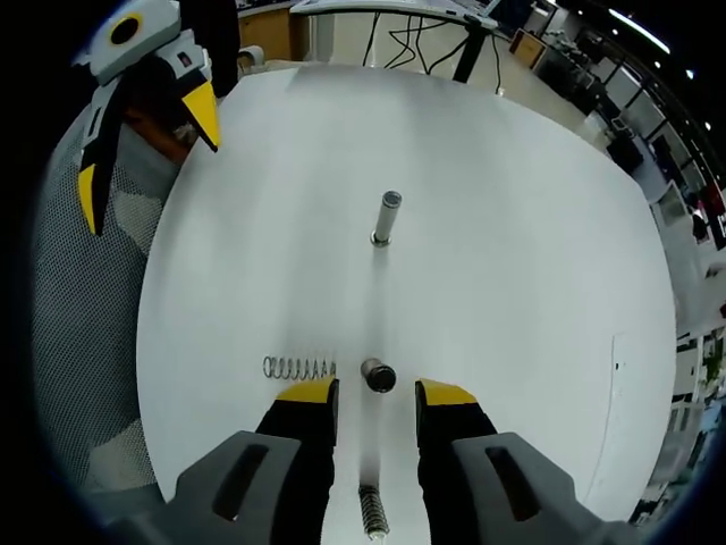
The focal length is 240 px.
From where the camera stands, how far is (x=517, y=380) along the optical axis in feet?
0.57

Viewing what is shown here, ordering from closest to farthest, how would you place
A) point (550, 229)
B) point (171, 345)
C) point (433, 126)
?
point (171, 345)
point (550, 229)
point (433, 126)

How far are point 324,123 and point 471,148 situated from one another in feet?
0.59

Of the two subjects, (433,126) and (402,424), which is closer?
(402,424)

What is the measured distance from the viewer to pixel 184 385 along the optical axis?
0.468 ft

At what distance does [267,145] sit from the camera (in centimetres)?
21.8

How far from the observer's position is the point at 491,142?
25.8 cm

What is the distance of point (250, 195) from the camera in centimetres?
19.8

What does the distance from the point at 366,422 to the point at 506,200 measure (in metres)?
0.26

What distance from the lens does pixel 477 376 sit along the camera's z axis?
0.568 feet

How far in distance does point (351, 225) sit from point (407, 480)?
0.22 m

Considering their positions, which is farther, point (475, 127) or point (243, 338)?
point (475, 127)

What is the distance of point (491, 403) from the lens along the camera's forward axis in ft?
0.55

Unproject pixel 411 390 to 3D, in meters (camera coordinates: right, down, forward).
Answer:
(0.029, 0.085, 0.166)

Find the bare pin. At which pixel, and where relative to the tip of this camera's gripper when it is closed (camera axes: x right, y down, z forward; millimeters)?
(386, 219), offset (5, -100, 31)

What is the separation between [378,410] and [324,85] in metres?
0.40

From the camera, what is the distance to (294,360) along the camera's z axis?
163mm

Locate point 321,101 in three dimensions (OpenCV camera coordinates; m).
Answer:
(-0.068, -0.230, 0.248)
